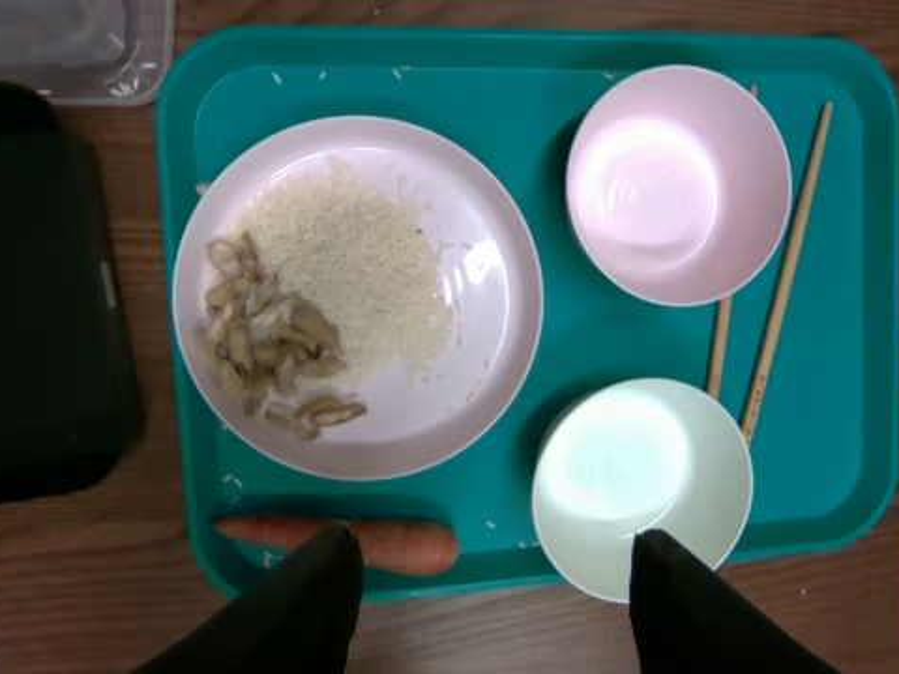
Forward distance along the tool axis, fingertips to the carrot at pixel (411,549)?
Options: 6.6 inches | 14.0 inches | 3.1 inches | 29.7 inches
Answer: 6.6 inches
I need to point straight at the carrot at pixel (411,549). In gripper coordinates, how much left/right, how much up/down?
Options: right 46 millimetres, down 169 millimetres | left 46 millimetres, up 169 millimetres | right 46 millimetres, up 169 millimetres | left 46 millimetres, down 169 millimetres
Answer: left 46 millimetres, down 169 millimetres
